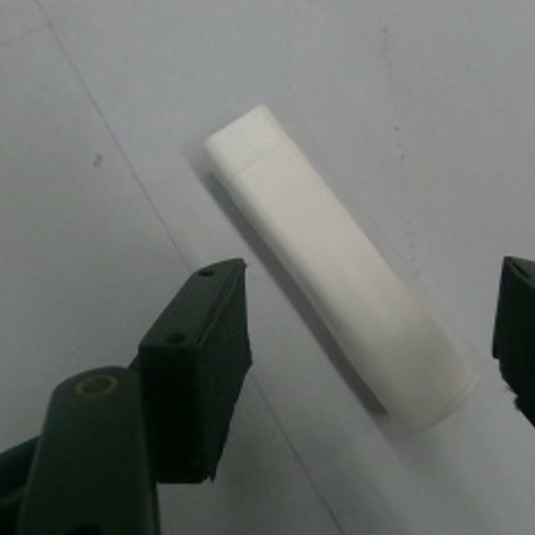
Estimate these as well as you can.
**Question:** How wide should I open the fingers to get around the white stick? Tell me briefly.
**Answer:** The estimated width of the white stick is 2.1 cm.

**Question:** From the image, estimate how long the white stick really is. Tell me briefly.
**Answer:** The span of the white stick along its longest direction is 9.0 cm.

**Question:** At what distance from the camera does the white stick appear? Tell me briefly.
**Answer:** The distance from the camera to the white stick is 11.9 cm.

